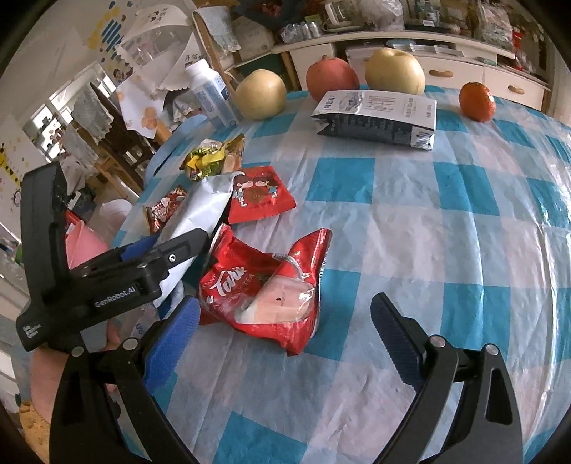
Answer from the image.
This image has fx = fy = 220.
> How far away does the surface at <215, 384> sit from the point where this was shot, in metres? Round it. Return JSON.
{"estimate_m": 0.12}
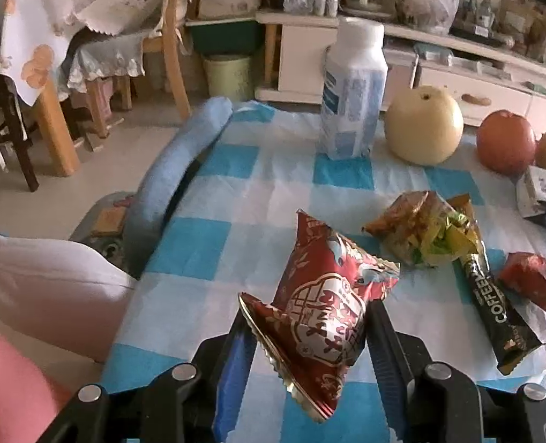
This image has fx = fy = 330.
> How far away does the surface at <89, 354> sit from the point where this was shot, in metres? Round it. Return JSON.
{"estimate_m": 0.25}
